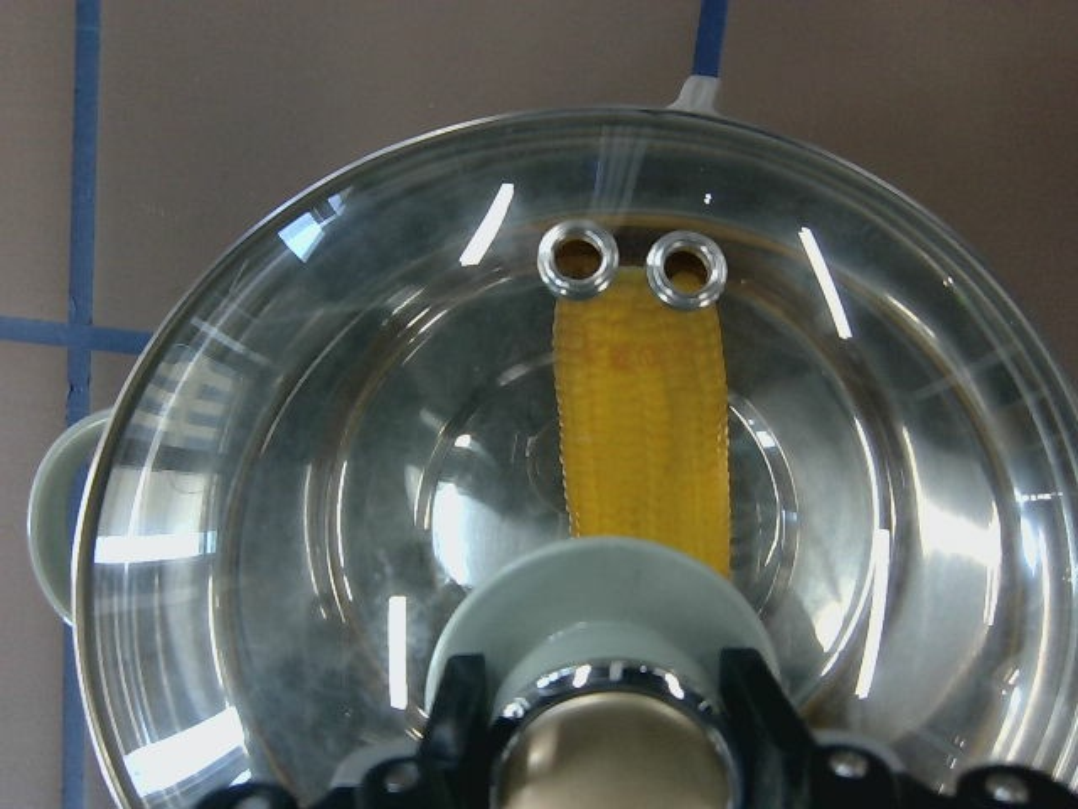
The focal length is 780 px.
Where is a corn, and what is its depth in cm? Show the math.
Pixel: (637, 363)
Endpoints: (561, 423), (726, 420)
Size in the image = sqrt((726 - 561)^2 + (423 - 420)^2) = 165 px
True size ≈ 4.8 cm
Distance = focal length * true size / size in the image = 780 * 4.8 / 165 = 22.7 cm
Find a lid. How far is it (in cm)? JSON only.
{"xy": [327, 459], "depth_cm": 25.3}
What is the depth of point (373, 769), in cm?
11.1
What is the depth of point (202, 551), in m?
0.203
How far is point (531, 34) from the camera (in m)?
0.292
